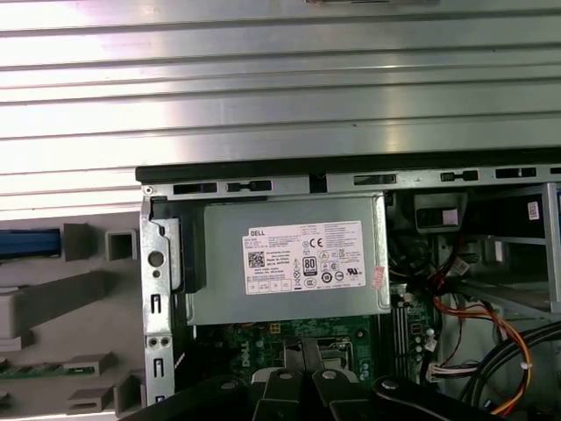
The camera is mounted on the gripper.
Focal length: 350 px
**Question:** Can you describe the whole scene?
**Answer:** The camera looks down on an open Dell desktop computer, with a labelled metal power supply, part of a circuit board and a bundle of cables visible inside the case. Ridged silvery metal runs across the top of the view, and a grey tray with moulded compartments is on the left. Dark gripper parts reach in from the bottom edge.

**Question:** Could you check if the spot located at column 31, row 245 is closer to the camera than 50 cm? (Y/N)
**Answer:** Y

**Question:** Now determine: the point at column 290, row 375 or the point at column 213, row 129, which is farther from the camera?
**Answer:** point at column 213, row 129

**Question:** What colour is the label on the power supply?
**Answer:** White with black print

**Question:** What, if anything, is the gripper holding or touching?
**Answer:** Nothing that can be clearly seen

